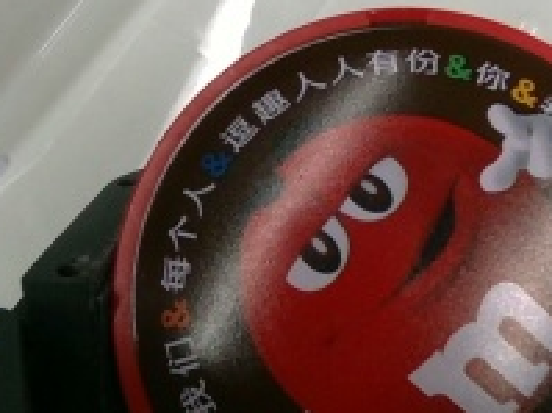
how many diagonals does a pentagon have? a pentagon has five diagonals.
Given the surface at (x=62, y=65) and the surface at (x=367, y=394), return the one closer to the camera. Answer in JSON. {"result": "surface at (x=367, y=394)"}
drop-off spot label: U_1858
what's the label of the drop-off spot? U_1858
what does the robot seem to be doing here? maybe gripping or reaching for something round
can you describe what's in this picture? a close-up of a round, red-rimmed item with a cartoon face, a white letter m and chinese writing curving around it, with a dark part at the left edge and a pale shiny surface behind.
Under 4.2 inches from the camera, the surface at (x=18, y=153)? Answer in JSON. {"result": false}
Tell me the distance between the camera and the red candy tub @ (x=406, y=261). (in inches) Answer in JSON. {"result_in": 2.6}
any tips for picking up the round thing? grip it gently by the rim
